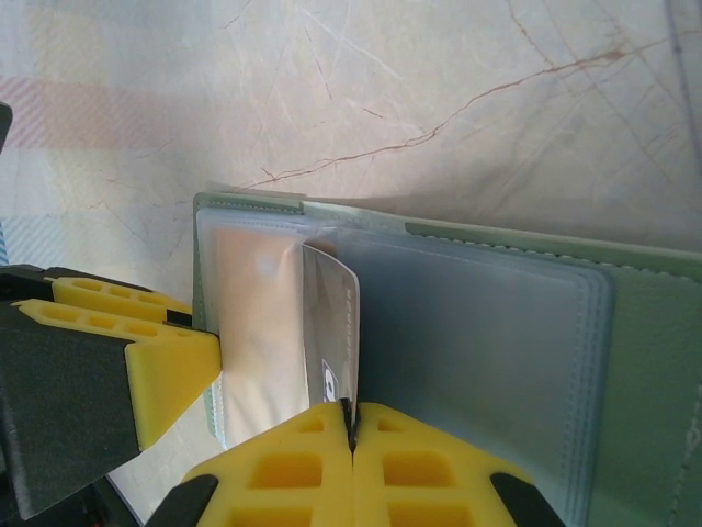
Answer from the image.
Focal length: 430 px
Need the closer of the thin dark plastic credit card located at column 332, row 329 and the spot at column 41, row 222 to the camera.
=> The thin dark plastic credit card located at column 332, row 329 is nearer the lens.
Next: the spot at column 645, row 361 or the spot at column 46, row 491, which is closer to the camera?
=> The spot at column 645, row 361 is closer.
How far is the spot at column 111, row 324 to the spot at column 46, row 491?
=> They're about 49 millimeters apart.
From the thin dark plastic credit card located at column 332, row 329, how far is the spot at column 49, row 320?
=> About 82 millimeters.
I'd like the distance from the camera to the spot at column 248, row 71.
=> I'd say 139 millimeters.
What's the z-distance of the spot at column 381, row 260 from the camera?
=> Roughly 111 millimeters from the viewpoint.
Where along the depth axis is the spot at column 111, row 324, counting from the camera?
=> 139 millimeters from the camera.
